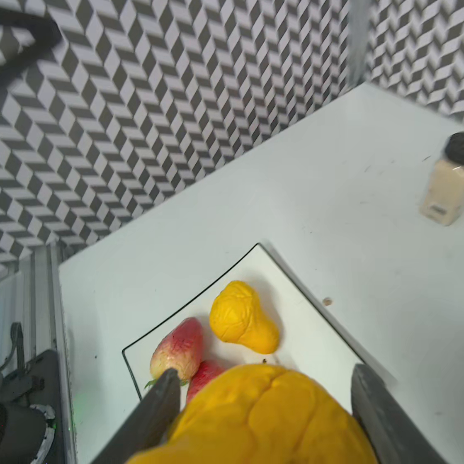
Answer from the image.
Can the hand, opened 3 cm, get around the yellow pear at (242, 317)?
nope
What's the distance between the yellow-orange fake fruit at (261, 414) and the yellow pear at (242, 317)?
22.5 cm
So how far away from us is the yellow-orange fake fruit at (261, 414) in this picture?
7.1 cm
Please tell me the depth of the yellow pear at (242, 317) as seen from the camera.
29.1 cm
